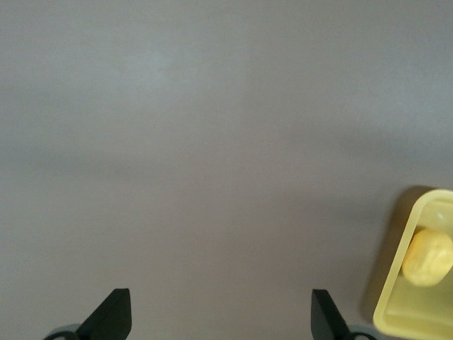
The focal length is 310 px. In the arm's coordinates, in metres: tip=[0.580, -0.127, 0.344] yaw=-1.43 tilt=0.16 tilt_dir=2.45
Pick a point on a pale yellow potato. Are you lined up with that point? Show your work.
Pale yellow potato: pixel (431, 255)
Going straight down, the gripper lands at: (258, 191)
Error right in the image ≈ 0.253 m
Error up in the image ≈ -0.088 m
Image right, in the arm's axes = (cos(yaw), sin(yaw)) = (cos(-1.43), sin(-1.43)) = (0.140, -0.990)
Image up, in the arm's axes = (-sin(yaw), cos(yaw)) = (0.990, 0.140)
Move = error right × image right + error up × image up = 0.253 × (0.140, -0.990) + (-0.088) × (0.990, 0.140) = (-0.052, -0.263) m
Goal = tip + move = (0.580, -0.127) + (-0.052, -0.263) = (0.528, -0.390) m
Length of the move = √((-0.052)² + (-0.263)²) = 0.268 m
Lined up (within 0.02 m)? 0.268 ≥ 0.02, so no
